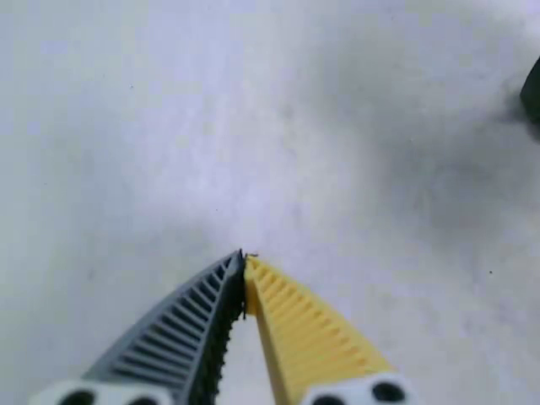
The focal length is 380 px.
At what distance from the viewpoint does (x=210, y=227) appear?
18.4cm

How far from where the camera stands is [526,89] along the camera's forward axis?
179 millimetres

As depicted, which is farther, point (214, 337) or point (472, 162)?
point (472, 162)

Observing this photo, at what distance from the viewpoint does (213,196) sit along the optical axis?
0.190 meters

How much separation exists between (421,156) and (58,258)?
18.4 centimetres

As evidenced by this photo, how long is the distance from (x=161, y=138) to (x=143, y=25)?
0.080 metres

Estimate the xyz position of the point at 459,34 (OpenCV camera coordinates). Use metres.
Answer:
(0.100, -0.090, 0.204)

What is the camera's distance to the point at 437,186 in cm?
18.0

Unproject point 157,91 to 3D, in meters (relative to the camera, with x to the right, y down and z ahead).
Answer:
(-0.064, -0.062, 0.214)

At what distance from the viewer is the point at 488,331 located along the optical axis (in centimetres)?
15.9

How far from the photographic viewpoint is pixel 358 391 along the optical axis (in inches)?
2.93

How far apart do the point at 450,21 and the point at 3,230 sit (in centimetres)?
26.0

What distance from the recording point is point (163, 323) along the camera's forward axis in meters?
0.093

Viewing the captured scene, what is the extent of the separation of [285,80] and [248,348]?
0.137 m

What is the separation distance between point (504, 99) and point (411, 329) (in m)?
0.123

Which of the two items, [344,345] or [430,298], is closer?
[344,345]

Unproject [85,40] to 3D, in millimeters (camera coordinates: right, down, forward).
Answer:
(-113, -97, 231)

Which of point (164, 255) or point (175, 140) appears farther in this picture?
point (175, 140)

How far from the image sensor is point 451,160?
0.183m

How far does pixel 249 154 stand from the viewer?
195 millimetres

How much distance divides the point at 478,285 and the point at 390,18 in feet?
0.486

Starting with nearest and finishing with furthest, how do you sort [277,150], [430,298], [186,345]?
[186,345]
[430,298]
[277,150]

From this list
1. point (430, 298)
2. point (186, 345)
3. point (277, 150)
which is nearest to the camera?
point (186, 345)
